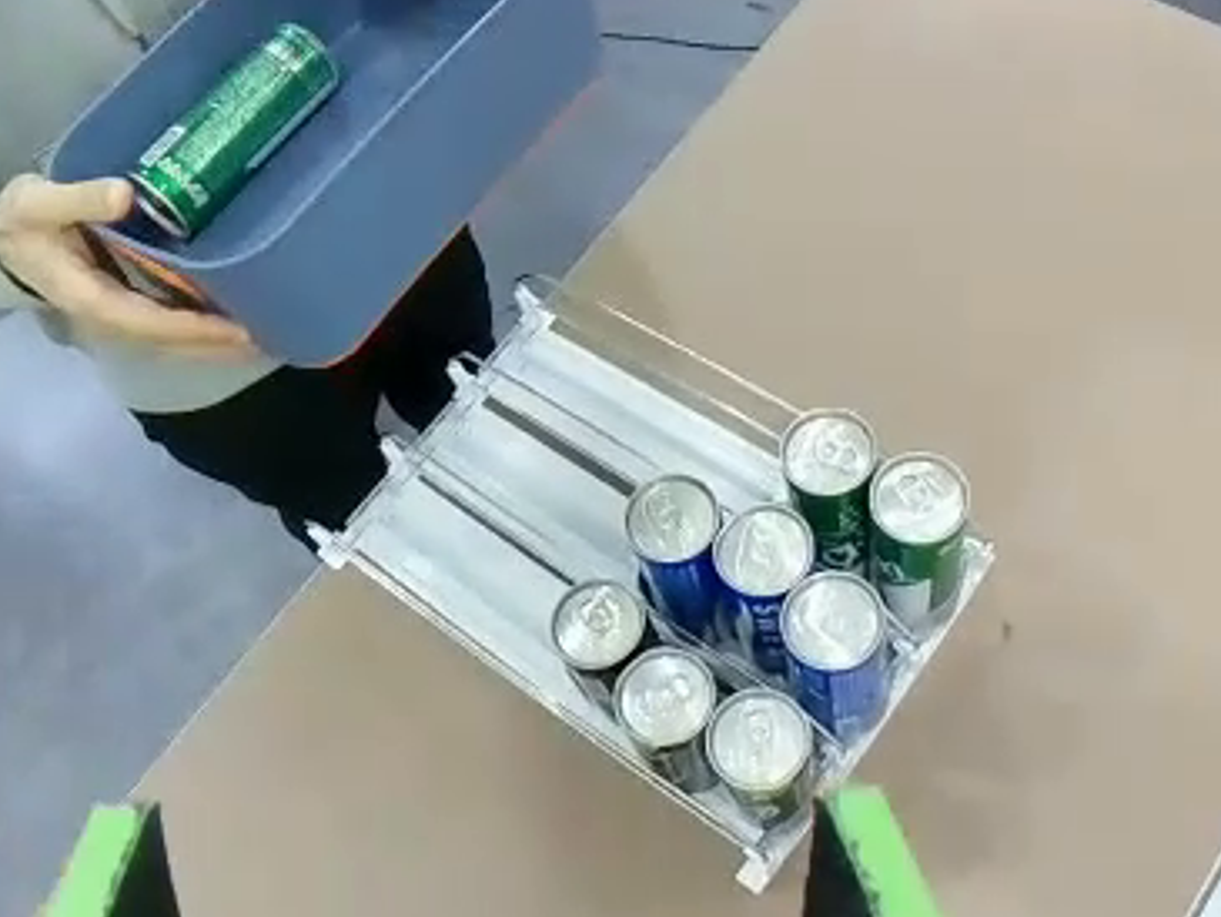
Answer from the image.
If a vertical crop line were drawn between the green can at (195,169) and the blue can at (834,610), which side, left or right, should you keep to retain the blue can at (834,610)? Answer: right
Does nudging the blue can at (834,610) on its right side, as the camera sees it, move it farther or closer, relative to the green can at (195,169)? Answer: closer
